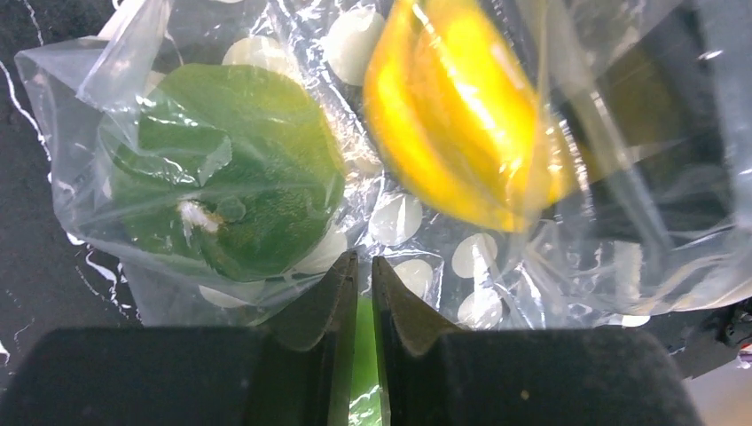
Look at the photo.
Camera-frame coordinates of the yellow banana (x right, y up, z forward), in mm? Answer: 36, 21, 130
